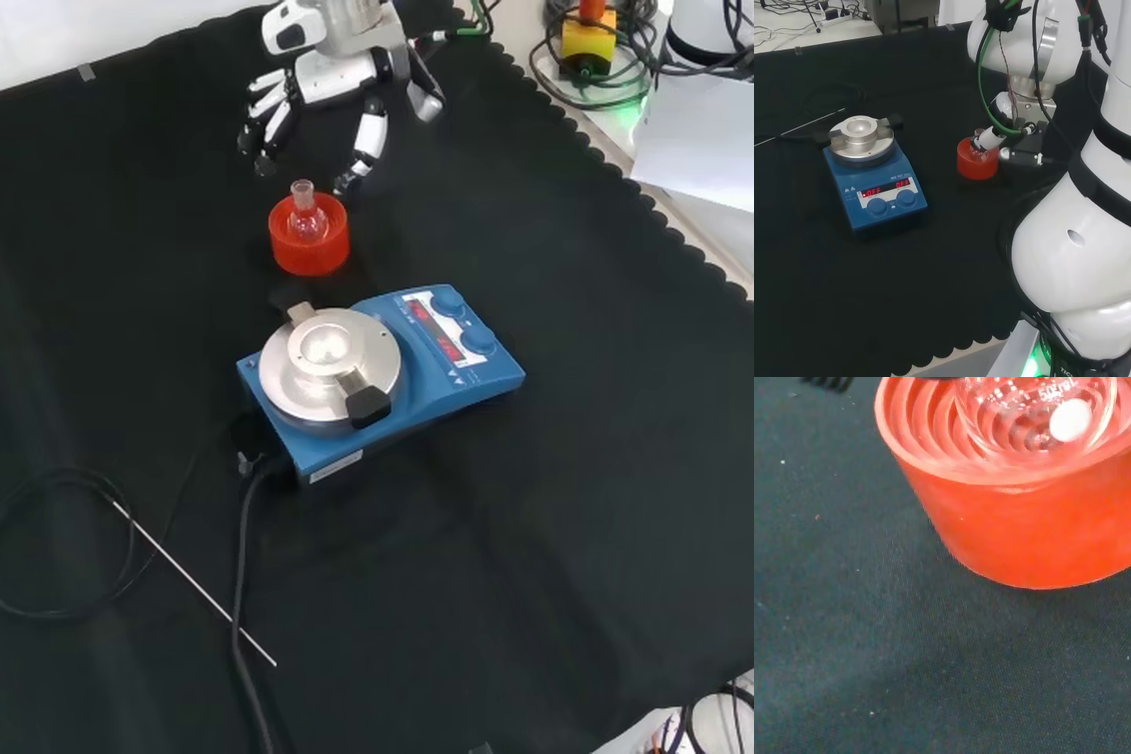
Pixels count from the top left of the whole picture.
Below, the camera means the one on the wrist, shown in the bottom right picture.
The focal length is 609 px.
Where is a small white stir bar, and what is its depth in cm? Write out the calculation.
Pixel: (1070, 421)
Edge pixels: (1054, 437), (1087, 403)
Apparent span = sqrt((1087 - 1054)^2 + (437 - 403)^2) = 47 px
Physical span: about 1.3 cm
Depth = focal length * physical span / apparent span = 609 * 1.3 / 47 = 16.8 cm
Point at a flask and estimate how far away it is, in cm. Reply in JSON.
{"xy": [1037, 394], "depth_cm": 16.6}
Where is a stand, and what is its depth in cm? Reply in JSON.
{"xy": [1061, 514], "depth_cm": 15.9}
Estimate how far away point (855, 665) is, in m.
0.184
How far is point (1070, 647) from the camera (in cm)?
17.2
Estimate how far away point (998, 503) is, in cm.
15.6
